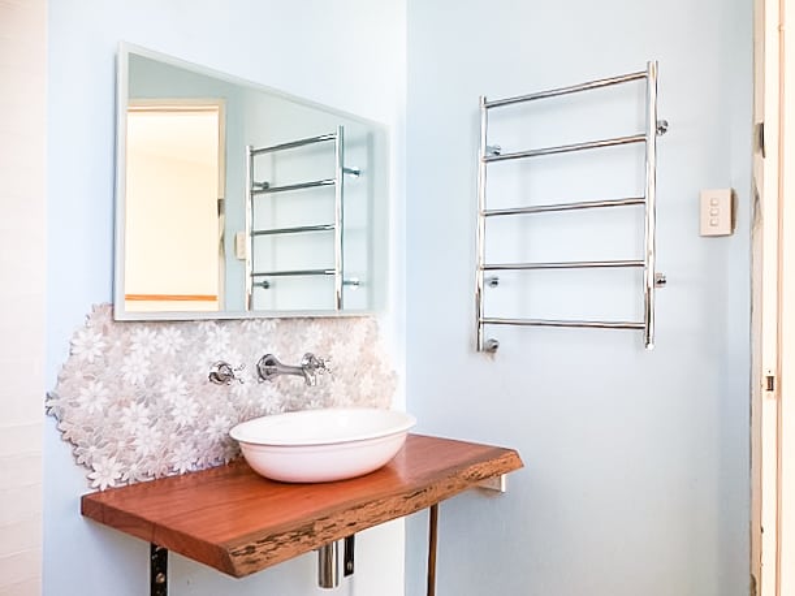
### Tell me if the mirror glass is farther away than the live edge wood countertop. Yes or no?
yes

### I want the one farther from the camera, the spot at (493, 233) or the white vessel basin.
spot at (493, 233)

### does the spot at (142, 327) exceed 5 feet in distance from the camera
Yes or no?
yes

